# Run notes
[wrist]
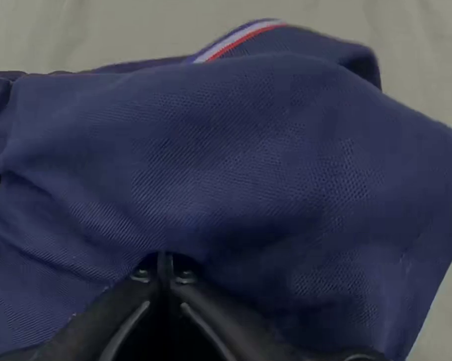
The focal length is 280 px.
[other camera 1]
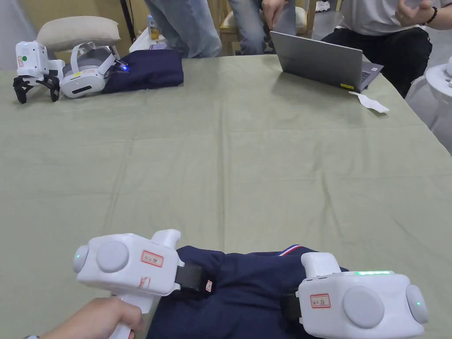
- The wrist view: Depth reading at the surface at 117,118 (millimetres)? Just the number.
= 94
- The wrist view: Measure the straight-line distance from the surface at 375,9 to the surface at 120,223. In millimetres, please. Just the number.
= 166
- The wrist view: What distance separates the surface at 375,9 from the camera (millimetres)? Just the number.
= 124
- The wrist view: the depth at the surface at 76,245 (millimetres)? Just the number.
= 108
